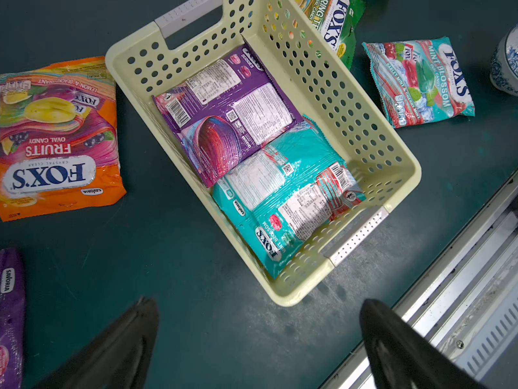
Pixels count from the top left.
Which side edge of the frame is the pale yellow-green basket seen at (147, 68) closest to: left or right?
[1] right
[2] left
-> [2]
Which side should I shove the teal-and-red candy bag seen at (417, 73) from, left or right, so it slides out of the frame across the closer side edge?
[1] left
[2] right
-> [1]
